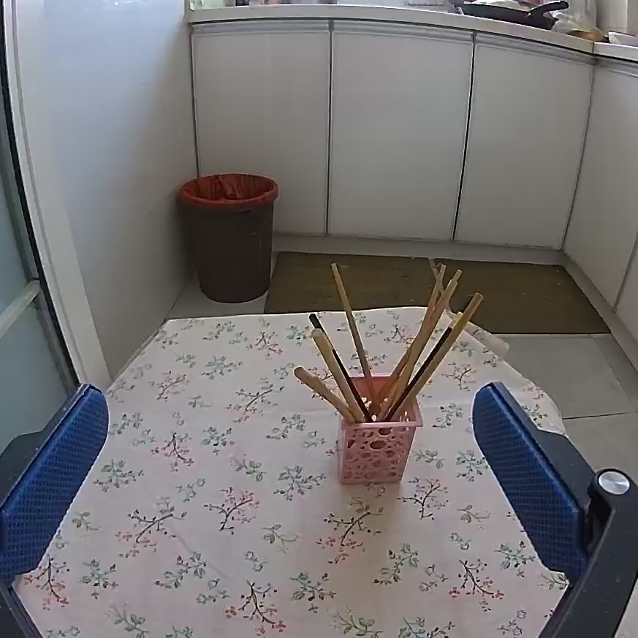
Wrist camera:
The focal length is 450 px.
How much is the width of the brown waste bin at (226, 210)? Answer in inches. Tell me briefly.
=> 9.3 inches
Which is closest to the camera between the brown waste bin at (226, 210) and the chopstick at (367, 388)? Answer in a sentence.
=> The nearer one is the chopstick.
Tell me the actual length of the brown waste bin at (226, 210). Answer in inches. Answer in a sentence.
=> My estimate is 14.5 inches.
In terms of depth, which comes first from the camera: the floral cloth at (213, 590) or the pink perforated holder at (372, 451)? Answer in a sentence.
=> The nearer one is the floral cloth.
